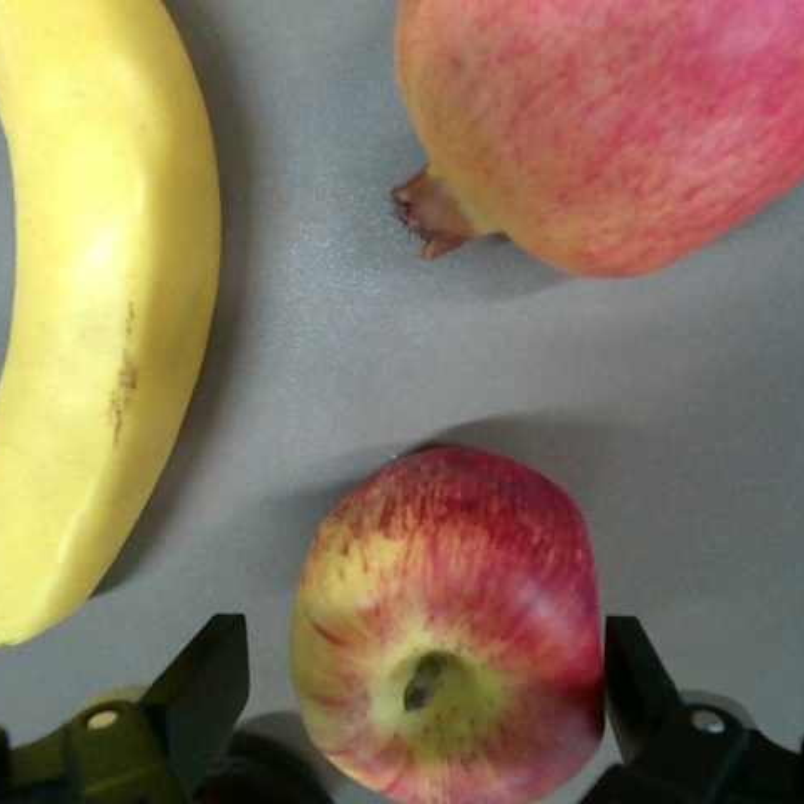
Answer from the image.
> Which is farther from the robot gripper's fingertips: the apple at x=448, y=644, or the evenly pinkish-red fruit at x=607, y=133?
the evenly pinkish-red fruit
> quick one: does the banana move right or left to get to the evenly pinkish-red fruit at x=607, y=133?
right
> Which vertical direction in the frame gets the banana over to the apple?
down
